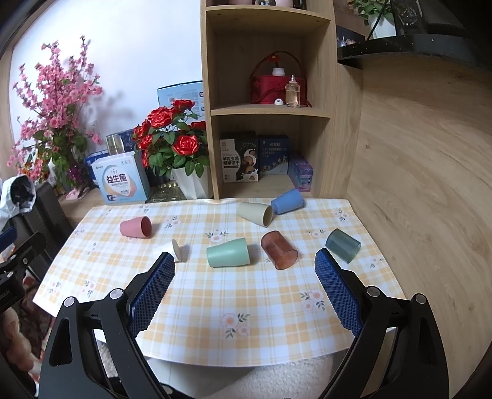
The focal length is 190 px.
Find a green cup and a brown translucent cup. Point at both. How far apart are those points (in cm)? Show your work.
Green cup: at (231, 254), depth ≈ 45.9 cm
Brown translucent cup: at (280, 252), depth ≈ 44.7 cm
Offset in the image plane ≈ 12.1 cm
Depth offset = 45.9 - 44.7 = 1.2 cm
Total distance = √(offset in the image plane² + depth offset²) = √(12.1² + 1.2²) = 12.2 cm
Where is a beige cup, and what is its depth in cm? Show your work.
Pixel: (260, 214)
Opposite edges: (237, 208), (272, 217)
Apparent span = √((272 - 237)² + (217 - 208)²) = 36 px
Physical span ≈ 12.2 cm
Distance from the camera = focal length × physical span / apparent span = 190 × 12.2 / 36 = 64.4 cm
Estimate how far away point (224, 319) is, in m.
0.36
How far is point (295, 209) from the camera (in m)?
0.70
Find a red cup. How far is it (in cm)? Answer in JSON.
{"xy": [139, 227], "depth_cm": 54.1}
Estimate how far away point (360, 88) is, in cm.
48.5
